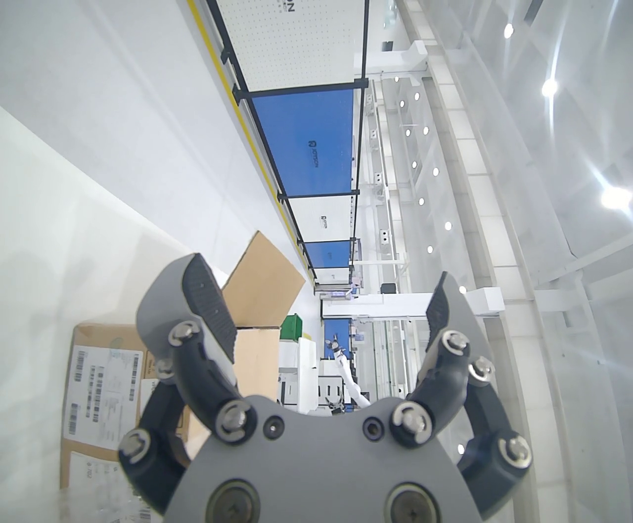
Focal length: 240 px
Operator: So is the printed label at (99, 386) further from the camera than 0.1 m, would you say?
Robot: Yes.
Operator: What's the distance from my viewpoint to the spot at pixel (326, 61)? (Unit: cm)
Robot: 176.6 cm.
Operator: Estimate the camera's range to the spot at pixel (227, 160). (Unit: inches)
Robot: 76.2 in.
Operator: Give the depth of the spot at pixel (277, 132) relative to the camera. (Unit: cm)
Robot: 237.9 cm.
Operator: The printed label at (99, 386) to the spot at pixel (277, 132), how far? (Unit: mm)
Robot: 2596 mm.
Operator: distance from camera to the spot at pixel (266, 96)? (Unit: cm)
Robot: 204.5 cm.
